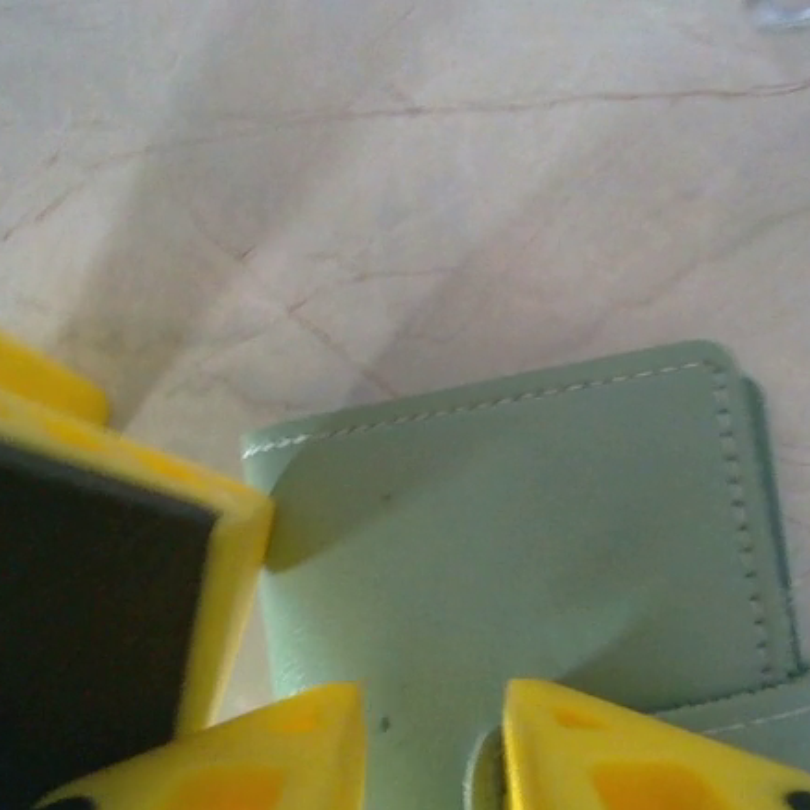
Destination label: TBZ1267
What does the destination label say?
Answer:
TBZ1267
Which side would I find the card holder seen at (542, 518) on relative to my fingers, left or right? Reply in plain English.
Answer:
To center on the card holder seen at (542, 518), the arm must translate right.
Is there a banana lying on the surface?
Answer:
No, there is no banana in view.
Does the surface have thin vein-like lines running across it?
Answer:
Yes, thin reddish-brown lines run across the pale surface.
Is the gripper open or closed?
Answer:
Open
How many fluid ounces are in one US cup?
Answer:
8 fluid ounces
